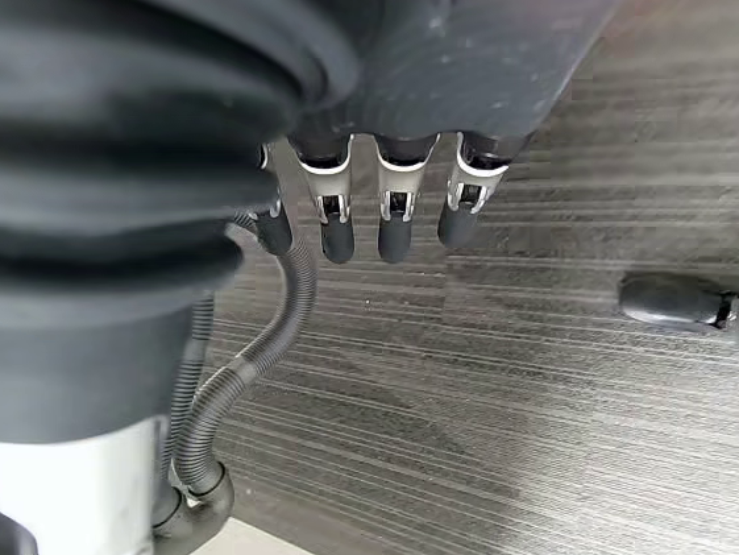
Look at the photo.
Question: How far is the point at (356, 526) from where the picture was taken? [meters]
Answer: 0.747 meters

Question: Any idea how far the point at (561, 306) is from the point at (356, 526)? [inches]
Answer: 21.5 inches

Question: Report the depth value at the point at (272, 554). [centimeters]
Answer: 79.5 centimeters

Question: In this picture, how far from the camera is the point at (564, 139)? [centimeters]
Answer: 58.2 centimeters

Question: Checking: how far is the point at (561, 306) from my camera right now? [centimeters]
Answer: 59.1 centimeters

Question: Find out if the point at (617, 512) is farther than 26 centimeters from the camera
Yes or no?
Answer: Yes

